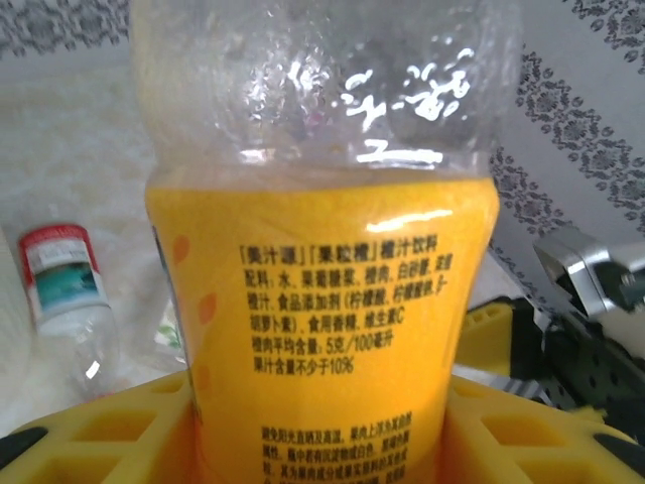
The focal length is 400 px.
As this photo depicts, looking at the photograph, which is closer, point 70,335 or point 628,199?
point 70,335

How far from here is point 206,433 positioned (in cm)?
6.3

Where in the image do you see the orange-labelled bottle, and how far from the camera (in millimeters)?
(323, 303), 47 millimeters

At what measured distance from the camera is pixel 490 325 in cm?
28.6

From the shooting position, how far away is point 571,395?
9.83 inches

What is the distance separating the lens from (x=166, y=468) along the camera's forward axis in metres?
0.062

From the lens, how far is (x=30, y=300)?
1.171ft

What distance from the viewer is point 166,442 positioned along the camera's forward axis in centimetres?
6.2

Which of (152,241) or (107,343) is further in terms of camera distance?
(152,241)

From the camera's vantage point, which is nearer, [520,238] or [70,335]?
[70,335]

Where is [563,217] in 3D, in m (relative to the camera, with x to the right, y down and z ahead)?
(0.412, -0.047, 0.652)

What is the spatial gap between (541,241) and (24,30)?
1.963ft

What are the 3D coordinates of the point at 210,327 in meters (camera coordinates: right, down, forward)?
(-0.014, 0.010, 0.051)

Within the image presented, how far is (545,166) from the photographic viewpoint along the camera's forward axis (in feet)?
2.098

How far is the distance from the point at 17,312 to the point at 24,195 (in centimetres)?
19.9

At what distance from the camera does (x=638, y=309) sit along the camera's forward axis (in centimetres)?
20.5

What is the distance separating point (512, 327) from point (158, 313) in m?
0.354

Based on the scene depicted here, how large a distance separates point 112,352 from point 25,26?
402 mm
